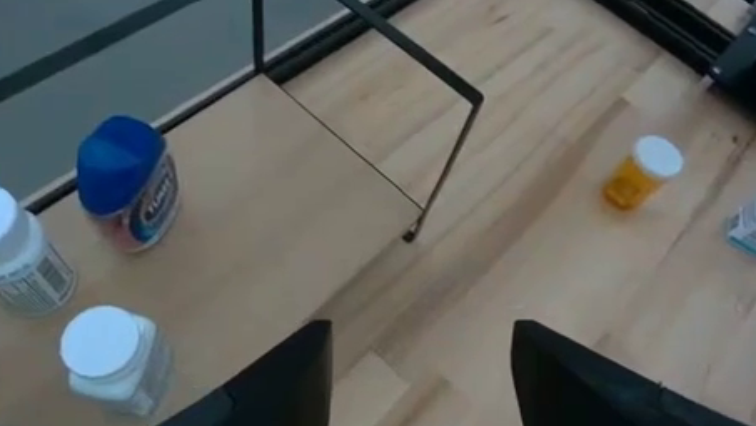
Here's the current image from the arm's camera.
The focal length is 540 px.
**Which way to the blue bottle at (126, 166) from the tool tip, left or right?**
Confirmed: left.

**Is the white cap at (102, 336) on the left or right of the gripper as seen in the photo?**
Left.

**Tell me how far into the scene the white cap at (102, 336) sits, measured from the camera. Give it in centimetres.**
That's 28.6 centimetres.

**How far to go forward till I'm level with the blue bottle at (126, 166)? Give it in centimetres.**
22.9 centimetres along the approach axis.

